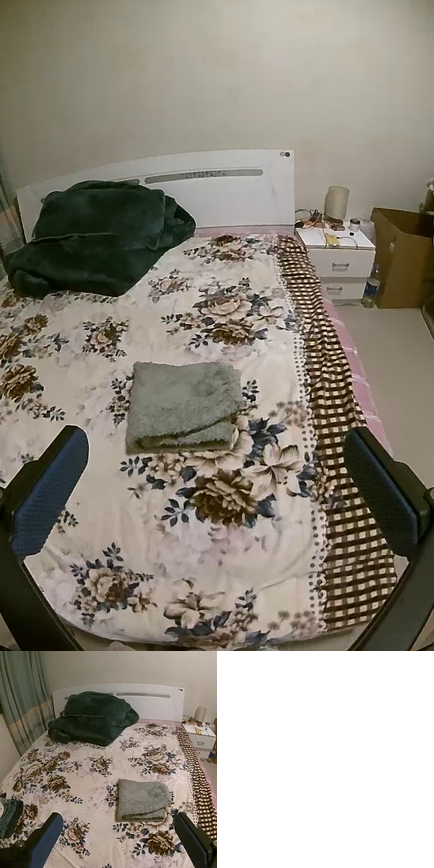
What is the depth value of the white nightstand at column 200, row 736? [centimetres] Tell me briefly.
Estimated at 139.6cm.

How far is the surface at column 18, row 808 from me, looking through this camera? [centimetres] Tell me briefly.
About 73.4cm.

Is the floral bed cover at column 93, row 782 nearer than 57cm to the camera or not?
No.

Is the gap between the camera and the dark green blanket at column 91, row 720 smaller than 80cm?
No.

